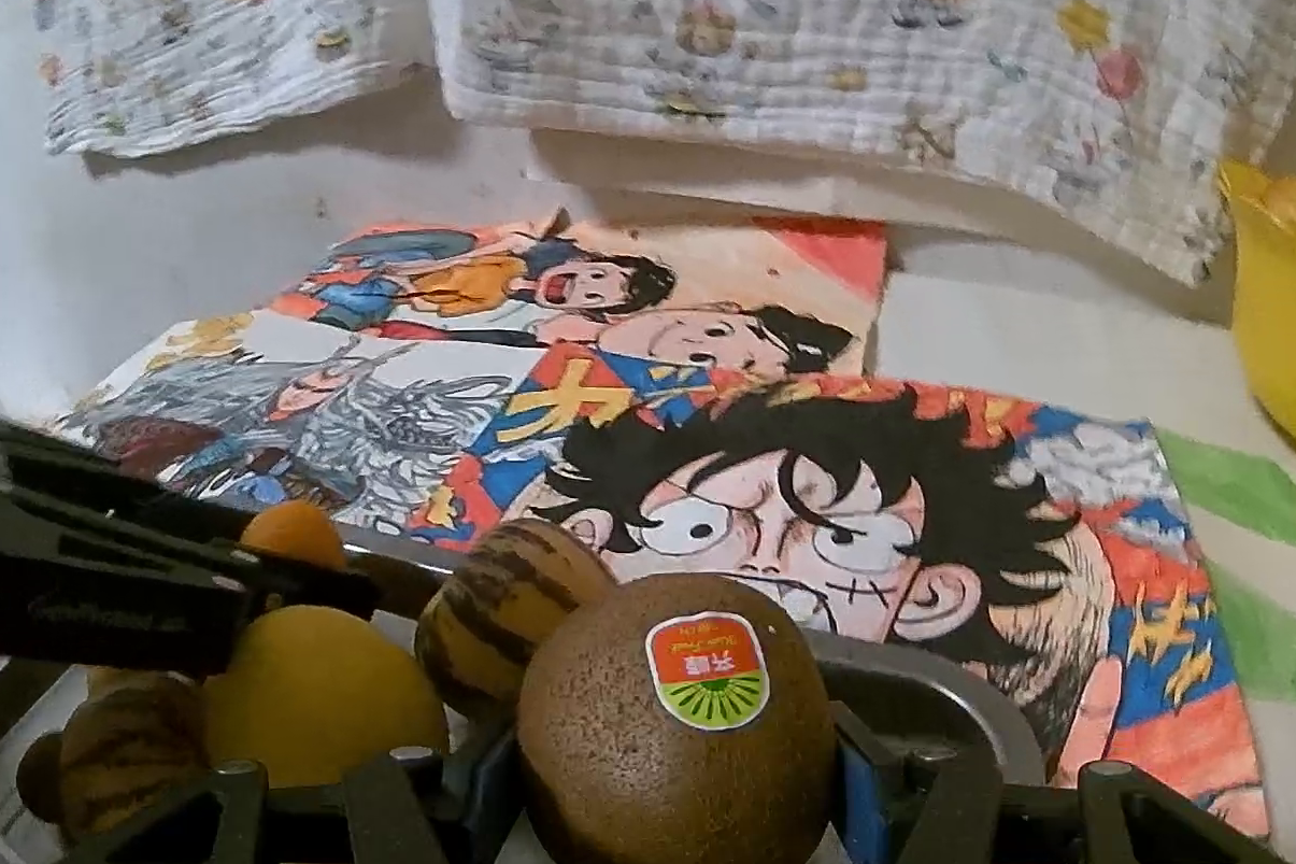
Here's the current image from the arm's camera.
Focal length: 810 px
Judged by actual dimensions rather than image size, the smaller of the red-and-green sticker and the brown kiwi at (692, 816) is the red-and-green sticker.
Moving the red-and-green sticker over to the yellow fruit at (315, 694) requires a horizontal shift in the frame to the left.
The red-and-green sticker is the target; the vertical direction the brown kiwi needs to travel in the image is up.
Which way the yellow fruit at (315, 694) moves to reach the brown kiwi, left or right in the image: right.
